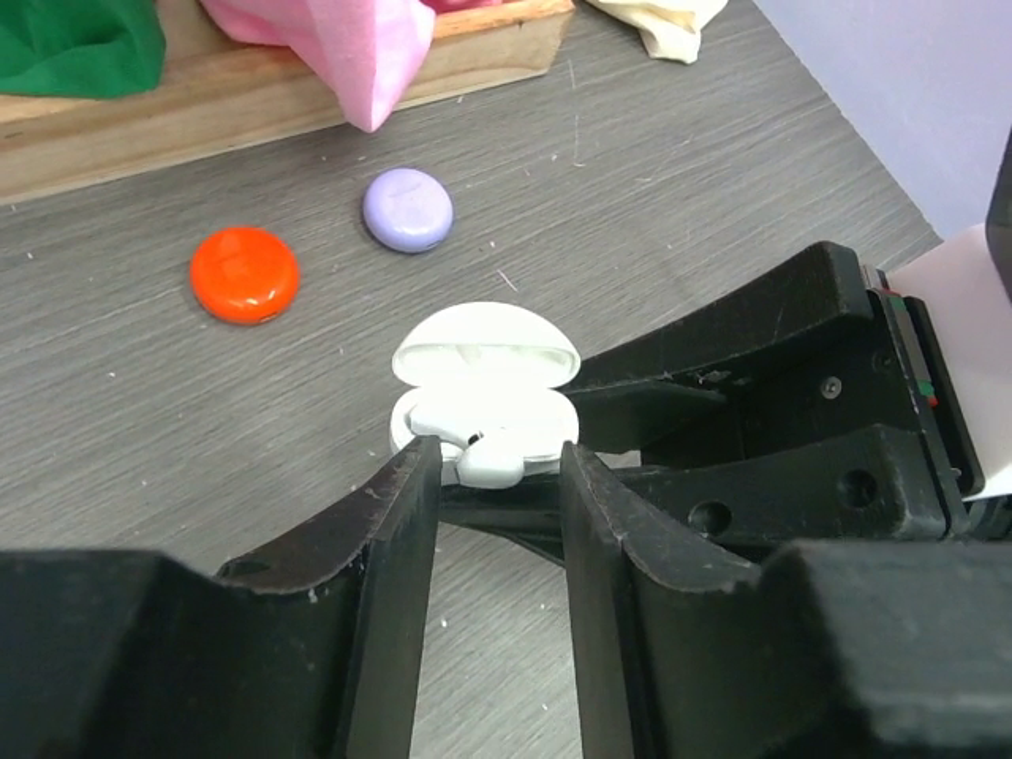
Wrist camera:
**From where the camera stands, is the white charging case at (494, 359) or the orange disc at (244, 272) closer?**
white charging case

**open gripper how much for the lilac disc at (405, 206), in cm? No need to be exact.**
5

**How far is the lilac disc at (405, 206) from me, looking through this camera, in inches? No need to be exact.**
13

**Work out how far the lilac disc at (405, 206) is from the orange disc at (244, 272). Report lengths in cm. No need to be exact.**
9

